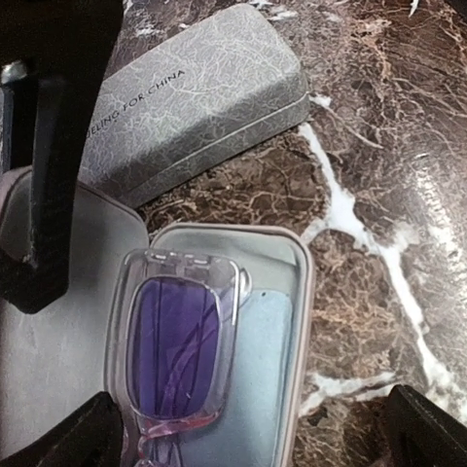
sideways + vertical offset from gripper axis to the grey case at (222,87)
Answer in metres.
The alignment correction needed for the grey case at (222,87) in the tool frame is 0.013 m left and 0.090 m up.
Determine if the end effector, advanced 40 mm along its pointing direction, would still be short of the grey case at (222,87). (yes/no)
yes
